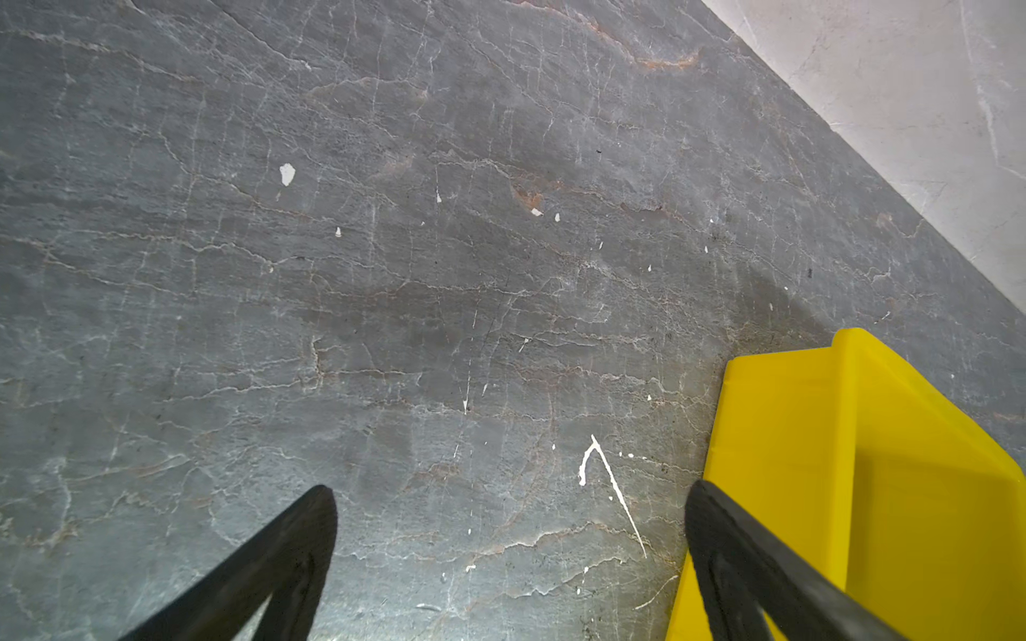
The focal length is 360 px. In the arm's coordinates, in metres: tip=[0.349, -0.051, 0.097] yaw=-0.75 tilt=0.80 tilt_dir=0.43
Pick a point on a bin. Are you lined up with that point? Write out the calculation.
Bin: at (806, 444)
Where the gripper would land if lowered straight down: (444, 470)
Error right in the picture ≈ 0.165 m
Error up in the picture ≈ 0.009 m
Picture right, in the arm's axes = (cos(yaw), sin(yaw)) = (cos(-0.75), sin(-0.75)) = (0.732, -0.682)
Picture up, in the arm's axes = (-sin(yaw), cos(yaw)) = (0.682, 0.732)
Move = error right × picture right + error up × picture up = 0.165 × (0.732, -0.682) + 0.009 × (0.682, 0.732) = (0.127, -0.106) m
Target = tip + move = (0.349, -0.051) + (0.127, -0.106) = (0.476, -0.157) m
Length of the move = √(0.127² + (-0.106)²) = 0.165 m
Lined up (within 0.02 m)? 0.165 ≥ 0.02, so no
